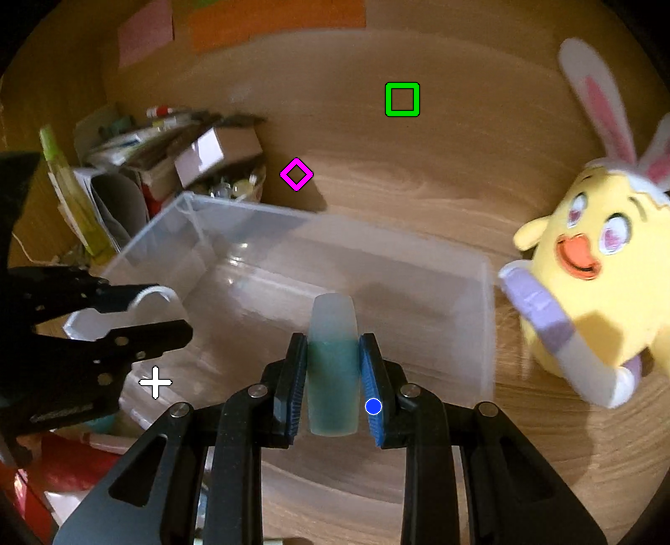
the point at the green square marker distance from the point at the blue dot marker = 233 mm
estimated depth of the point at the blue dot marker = 80 mm
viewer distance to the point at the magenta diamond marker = 282 mm
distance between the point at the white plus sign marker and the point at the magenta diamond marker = 259 mm
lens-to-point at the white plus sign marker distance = 166 mm
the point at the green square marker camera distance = 184 mm
